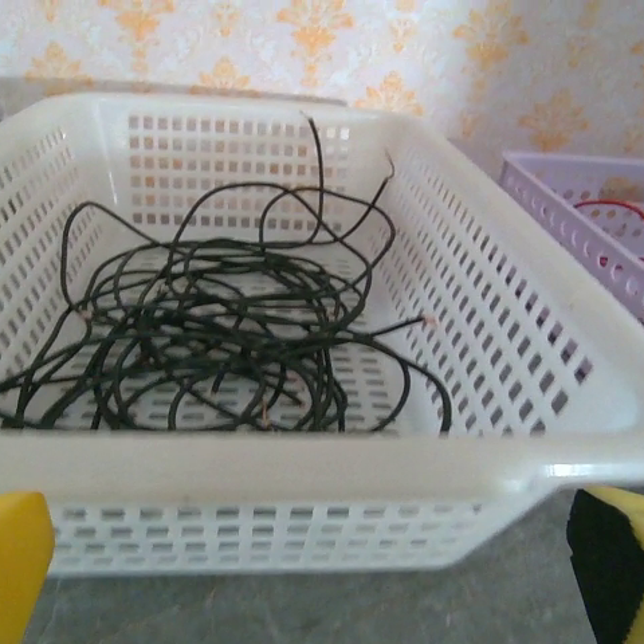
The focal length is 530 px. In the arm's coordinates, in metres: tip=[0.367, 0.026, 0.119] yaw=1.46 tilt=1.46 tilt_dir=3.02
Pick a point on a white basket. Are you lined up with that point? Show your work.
White basket: at (570, 399)
Spot straight below the gripper: (302, 532)
Gap right in the image ≈ 0.091 m
Gap up in the image ≈ 0.075 m
Image right, in the arm's axes = (cos(yaw), sin(yaw)) = (cos(1.46), sin(1.46)) = (0.111, 0.994)
Image up, in the arm's axes = (-sin(yaw), cos(yaw)) = (-0.994, 0.111)
Move = gap right × image right + gap up × image up = 0.091 × (0.111, 0.994) + 0.075 × (-0.994, 0.111) = (-0.064, 0.099) m
Goal = tip + move = (0.367, 0.026) + (-0.064, 0.099) = (0.303, 0.125) m
Length of the move = √((-0.064)² + 0.099²) = 0.118 m
Lined up (within 0.02 m)? 0.118 ≥ 0.02, so no
